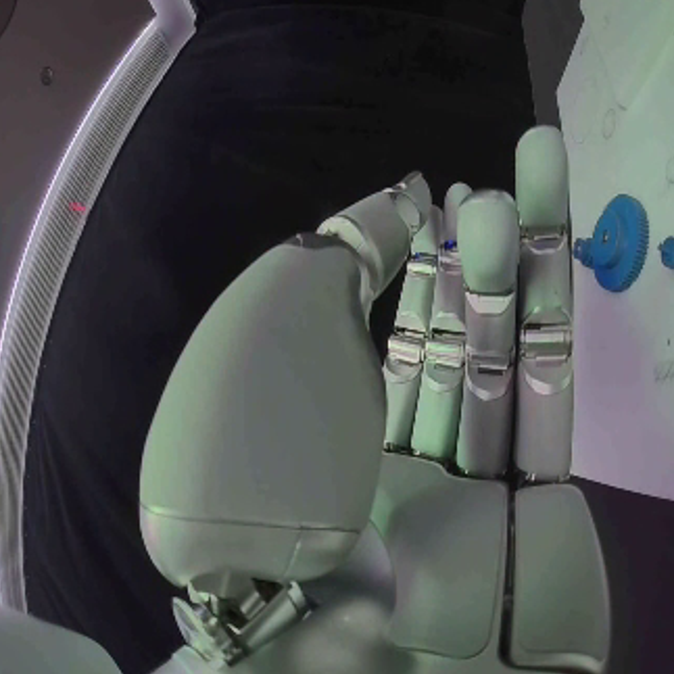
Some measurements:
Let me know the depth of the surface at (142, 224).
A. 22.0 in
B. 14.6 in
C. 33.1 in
C
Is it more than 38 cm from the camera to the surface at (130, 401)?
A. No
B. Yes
B
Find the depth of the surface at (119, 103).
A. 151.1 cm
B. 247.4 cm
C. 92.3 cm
C
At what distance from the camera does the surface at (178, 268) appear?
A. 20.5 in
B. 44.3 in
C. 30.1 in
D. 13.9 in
C
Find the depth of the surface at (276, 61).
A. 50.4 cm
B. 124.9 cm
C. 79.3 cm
C
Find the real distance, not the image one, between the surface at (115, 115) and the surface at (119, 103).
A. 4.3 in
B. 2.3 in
B
